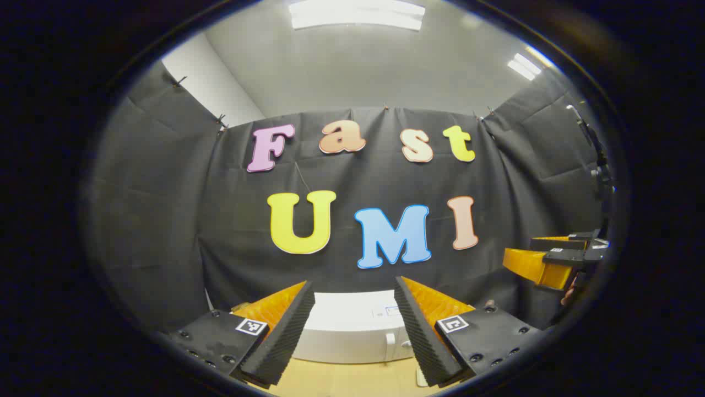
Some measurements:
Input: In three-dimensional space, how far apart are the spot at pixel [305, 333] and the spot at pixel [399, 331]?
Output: around 26.6 cm
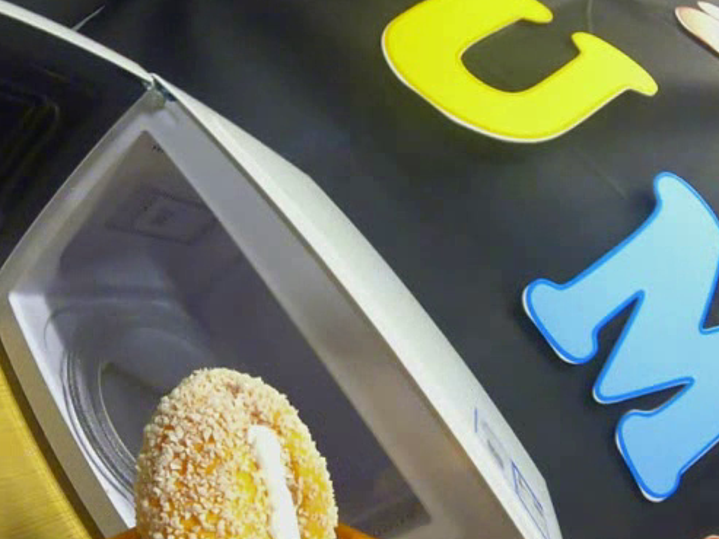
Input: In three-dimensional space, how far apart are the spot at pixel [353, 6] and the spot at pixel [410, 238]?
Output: around 37.7 cm
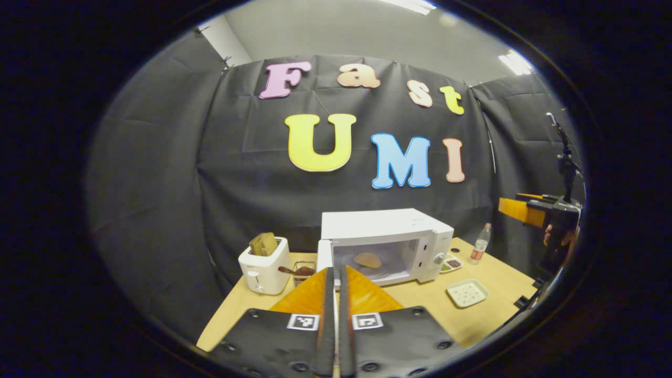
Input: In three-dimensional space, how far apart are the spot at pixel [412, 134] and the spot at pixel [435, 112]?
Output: around 29.6 cm
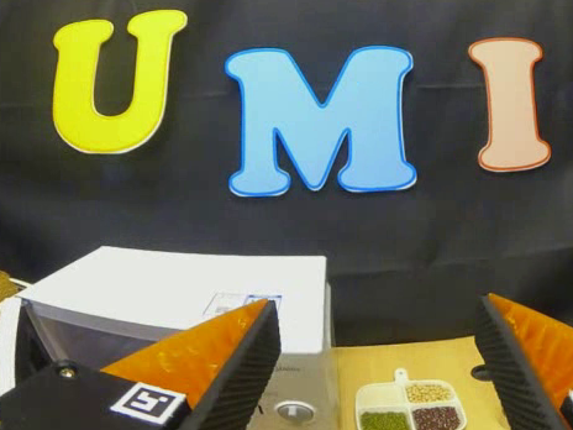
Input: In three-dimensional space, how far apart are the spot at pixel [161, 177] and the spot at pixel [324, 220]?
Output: around 30.9 cm
